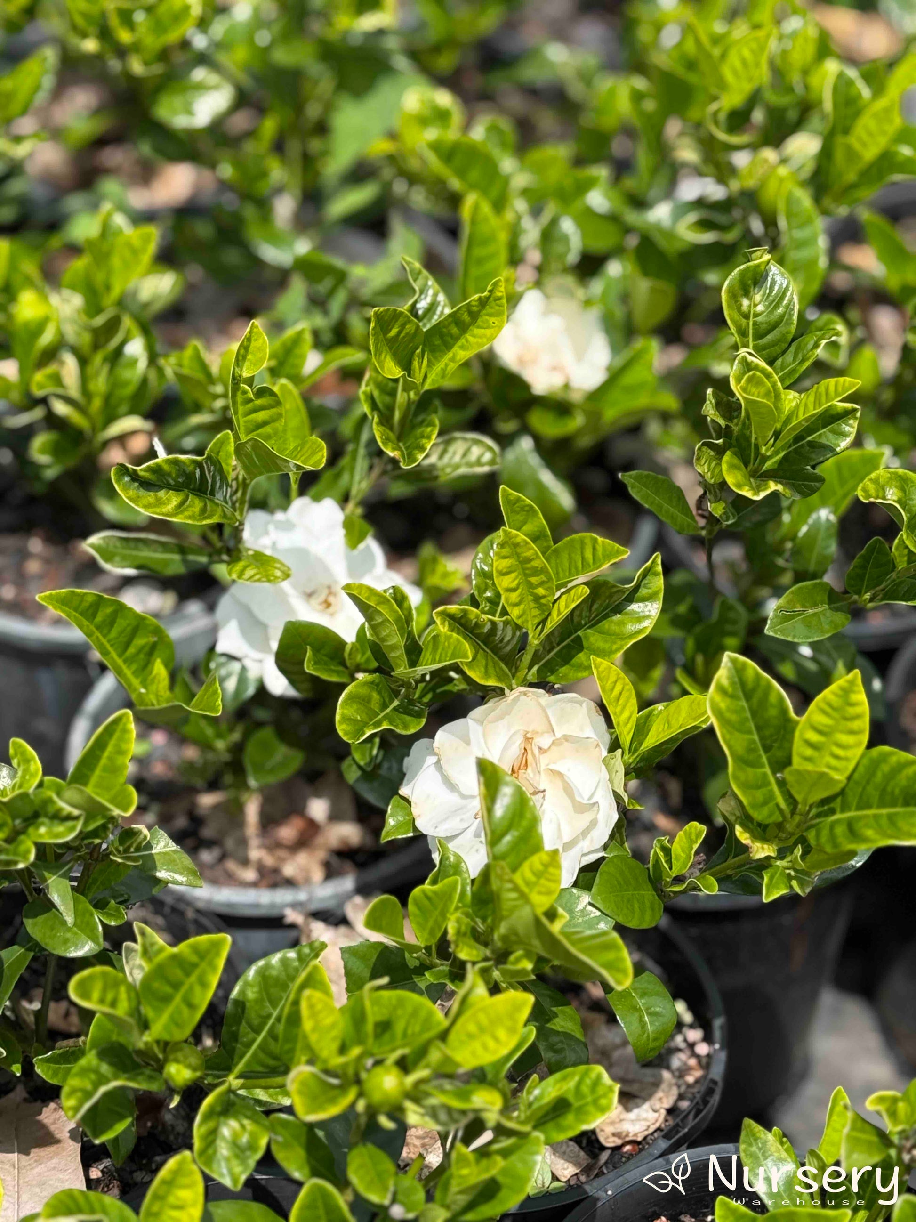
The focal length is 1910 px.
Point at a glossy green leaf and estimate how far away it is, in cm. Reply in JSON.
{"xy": [754, 734], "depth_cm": 69.9}
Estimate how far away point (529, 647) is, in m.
0.75
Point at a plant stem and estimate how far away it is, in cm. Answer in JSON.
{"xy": [45, 1001], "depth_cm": 76.5}
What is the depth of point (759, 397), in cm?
72.8
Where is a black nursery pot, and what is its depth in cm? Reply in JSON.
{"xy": [255, 902], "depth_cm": 86.9}
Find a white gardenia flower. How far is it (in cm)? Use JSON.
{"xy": [533, 759], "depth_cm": 73.1}
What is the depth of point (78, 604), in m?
0.75
